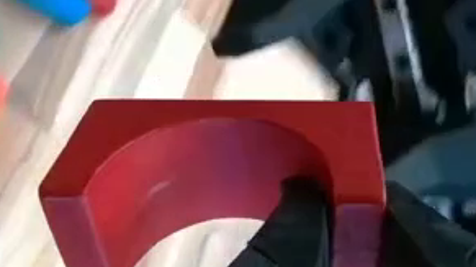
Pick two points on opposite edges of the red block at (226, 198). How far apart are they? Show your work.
True span ~ 6.3 cm
Opposite edges: (39, 194), (383, 203)
Apparent span = sqrt((383 - 39)**2 + (203 - 194)**2) = 344 px
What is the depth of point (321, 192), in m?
0.100
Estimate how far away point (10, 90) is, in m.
0.366
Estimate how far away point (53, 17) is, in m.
0.401
